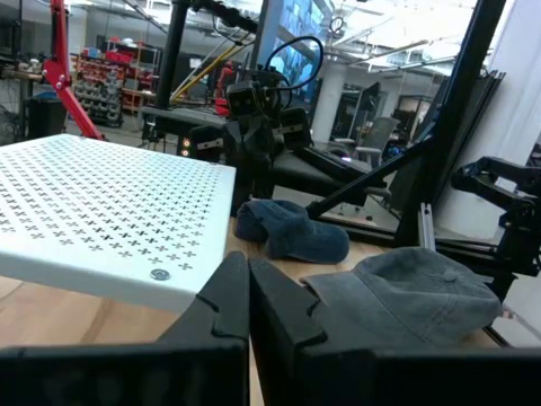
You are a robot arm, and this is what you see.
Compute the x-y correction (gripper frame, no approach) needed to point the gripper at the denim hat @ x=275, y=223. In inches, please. right by 2.6 inches, down by 5.3 inches
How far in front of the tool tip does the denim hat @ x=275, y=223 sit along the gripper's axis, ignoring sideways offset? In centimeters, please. 35.8 centimeters
